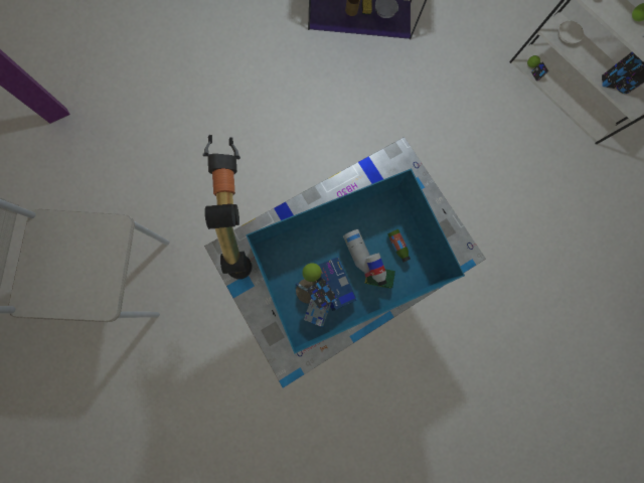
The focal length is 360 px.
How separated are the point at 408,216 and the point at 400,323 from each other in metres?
0.79

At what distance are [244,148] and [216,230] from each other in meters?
1.16

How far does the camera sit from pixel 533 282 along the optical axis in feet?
6.69

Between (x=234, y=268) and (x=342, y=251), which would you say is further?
(x=342, y=251)

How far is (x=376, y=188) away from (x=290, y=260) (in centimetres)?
40.3

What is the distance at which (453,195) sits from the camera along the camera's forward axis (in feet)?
6.92

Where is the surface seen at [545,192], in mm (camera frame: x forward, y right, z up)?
(2151, 1330, 290)

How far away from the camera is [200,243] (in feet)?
6.43

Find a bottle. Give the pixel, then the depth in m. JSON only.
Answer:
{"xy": [399, 245], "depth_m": 1.309}

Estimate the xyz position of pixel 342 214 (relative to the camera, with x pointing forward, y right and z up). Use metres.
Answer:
(1.362, 0.078, 0.100)

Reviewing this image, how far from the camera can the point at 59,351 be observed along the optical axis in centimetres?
180.9

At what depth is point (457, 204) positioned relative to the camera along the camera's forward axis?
82.67 inches

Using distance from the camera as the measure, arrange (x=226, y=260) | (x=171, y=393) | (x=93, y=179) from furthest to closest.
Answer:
1. (x=93, y=179)
2. (x=171, y=393)
3. (x=226, y=260)

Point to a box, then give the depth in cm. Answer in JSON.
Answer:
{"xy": [322, 294], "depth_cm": 119.1}

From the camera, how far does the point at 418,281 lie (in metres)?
1.33

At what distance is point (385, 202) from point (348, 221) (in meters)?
0.16

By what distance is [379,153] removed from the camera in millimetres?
1424

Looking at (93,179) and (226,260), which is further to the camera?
(93,179)

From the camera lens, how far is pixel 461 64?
228.5cm
